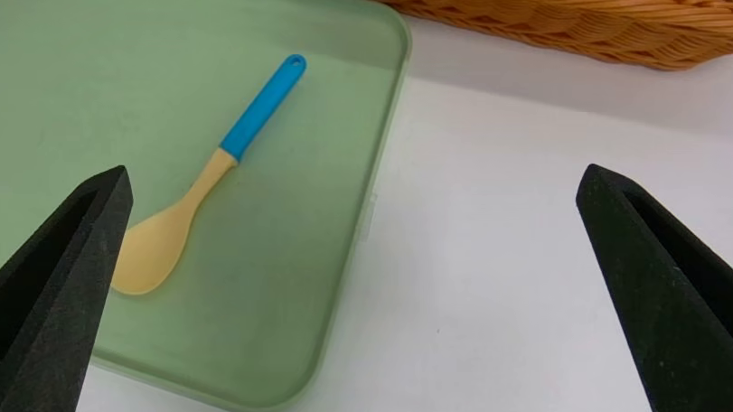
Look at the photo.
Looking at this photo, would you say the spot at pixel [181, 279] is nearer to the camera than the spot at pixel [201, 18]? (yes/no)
yes

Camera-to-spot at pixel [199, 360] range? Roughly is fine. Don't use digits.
thirteen inches

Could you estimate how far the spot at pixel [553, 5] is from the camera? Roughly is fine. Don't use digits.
thirteen inches

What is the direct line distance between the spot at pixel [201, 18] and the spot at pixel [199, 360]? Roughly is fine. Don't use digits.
nine inches

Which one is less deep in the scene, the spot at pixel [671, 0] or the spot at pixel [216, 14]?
the spot at pixel [671, 0]

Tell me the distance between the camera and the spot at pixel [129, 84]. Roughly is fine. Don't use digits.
fifteen inches

